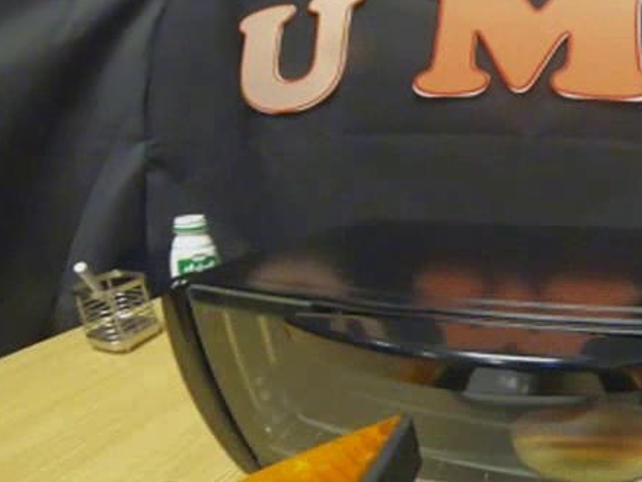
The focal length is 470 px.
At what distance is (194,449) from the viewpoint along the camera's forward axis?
0.378 m

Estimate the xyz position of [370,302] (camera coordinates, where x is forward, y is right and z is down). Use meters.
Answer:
(0.191, 0.020, 0.028)

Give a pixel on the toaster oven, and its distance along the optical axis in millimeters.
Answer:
[517,369], 137 millimeters

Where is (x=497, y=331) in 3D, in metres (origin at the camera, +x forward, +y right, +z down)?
(0.157, 0.062, 0.038)

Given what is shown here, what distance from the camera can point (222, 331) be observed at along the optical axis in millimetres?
239

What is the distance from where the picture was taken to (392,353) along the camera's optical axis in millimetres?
160

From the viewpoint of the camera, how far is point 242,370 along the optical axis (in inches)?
9.64

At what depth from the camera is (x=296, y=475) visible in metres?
0.111

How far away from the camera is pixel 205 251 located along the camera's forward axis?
61.9cm

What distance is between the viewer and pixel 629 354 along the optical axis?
0.416 feet

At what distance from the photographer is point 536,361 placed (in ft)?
0.442

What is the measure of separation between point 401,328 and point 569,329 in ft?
0.207
